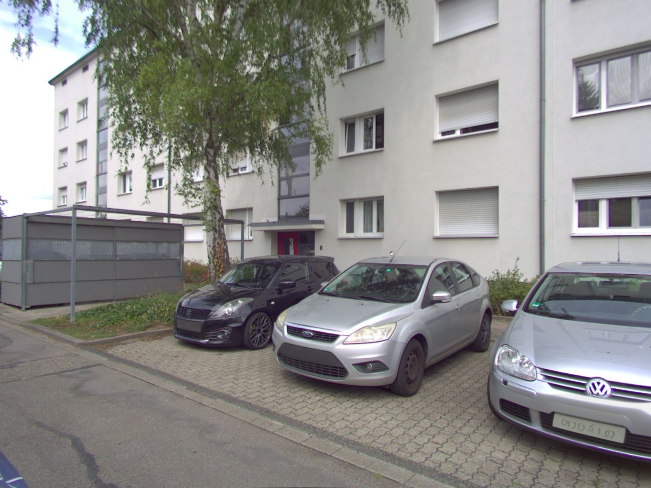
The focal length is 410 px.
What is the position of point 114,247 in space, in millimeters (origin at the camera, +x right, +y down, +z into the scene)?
(-6016, 88, 11231)

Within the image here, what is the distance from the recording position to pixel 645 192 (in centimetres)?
940

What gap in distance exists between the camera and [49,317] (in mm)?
8874

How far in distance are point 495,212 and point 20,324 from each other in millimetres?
11507

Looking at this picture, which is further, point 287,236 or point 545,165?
point 287,236

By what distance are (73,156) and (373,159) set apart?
2452 centimetres

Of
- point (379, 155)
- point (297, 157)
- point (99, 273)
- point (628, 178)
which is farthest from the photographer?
point (297, 157)

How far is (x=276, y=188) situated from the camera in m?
15.8

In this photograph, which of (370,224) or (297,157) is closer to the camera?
(370,224)

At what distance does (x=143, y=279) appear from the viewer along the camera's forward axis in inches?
468

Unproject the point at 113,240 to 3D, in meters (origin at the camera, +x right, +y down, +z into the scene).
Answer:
(-6.01, -0.09, 11.19)

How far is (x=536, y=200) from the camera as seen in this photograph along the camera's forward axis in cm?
1042

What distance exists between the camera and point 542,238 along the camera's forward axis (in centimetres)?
1032

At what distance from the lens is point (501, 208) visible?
1088 cm

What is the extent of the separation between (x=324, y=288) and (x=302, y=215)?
38.5 ft

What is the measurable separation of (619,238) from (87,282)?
13.1 meters

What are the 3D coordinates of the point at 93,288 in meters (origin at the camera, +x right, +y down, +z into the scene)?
(-6.34, 1.17, 10.76)

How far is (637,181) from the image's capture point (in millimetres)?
9468

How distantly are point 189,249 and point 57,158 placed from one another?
18.5m

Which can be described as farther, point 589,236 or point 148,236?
point 148,236

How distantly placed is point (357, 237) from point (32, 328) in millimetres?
9392

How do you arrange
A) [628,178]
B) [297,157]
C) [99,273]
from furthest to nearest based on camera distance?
[297,157]
[99,273]
[628,178]

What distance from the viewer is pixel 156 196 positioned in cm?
2103
